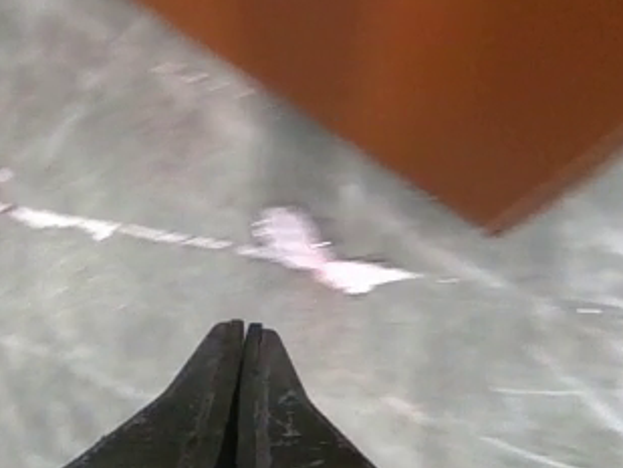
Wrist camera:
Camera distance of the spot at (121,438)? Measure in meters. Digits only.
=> 0.092
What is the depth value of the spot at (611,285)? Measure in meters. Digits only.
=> 0.180
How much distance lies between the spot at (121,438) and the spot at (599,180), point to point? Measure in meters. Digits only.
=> 0.116
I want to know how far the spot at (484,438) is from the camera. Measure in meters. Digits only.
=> 0.198
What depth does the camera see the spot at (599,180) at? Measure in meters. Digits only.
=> 0.173
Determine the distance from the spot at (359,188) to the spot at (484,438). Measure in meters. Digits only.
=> 0.065
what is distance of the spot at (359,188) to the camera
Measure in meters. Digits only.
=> 0.181
